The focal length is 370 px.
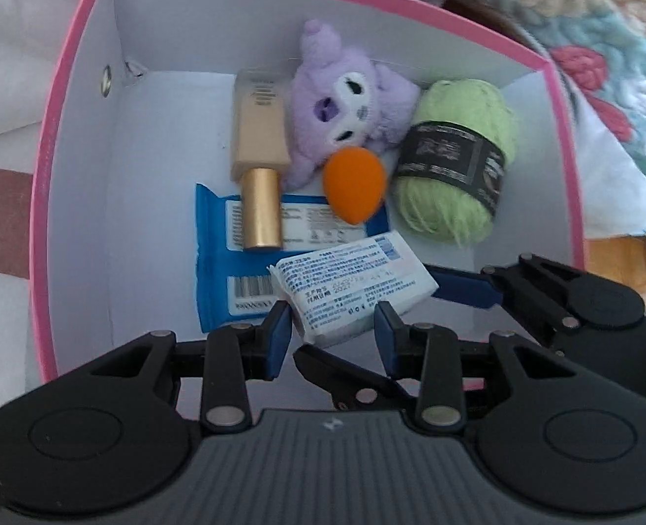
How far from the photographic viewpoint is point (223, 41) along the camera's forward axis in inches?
7.05

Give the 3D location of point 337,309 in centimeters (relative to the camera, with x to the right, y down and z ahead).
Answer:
(0.6, 2.0, 15.3)

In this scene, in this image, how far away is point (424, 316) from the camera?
0.256 meters

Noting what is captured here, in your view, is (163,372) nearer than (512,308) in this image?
Yes

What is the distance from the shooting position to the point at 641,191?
24.2 cm

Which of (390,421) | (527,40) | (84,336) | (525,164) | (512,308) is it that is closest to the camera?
(390,421)

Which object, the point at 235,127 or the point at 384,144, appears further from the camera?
the point at 384,144

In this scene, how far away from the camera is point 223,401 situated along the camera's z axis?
69 millimetres

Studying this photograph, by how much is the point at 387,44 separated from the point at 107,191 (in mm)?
189

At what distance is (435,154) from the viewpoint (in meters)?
0.208

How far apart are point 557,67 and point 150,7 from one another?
0.870ft

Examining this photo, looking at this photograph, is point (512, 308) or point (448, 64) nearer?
point (512, 308)

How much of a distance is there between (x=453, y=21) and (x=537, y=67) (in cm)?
8.5

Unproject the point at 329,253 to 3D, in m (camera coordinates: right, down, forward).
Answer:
(0.003, -0.004, 0.165)

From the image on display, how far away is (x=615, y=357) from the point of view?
0.107 meters

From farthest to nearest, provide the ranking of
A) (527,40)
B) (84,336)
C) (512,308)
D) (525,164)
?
(525,164), (527,40), (512,308), (84,336)

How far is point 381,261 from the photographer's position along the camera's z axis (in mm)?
173

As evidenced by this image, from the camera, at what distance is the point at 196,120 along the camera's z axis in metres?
0.210

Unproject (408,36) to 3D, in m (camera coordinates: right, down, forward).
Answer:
(0.050, -0.131, 0.180)

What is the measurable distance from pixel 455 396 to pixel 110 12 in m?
0.205

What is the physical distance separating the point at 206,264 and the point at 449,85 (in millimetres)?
192

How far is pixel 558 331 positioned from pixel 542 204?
0.435 feet

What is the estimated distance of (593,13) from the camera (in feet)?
0.423
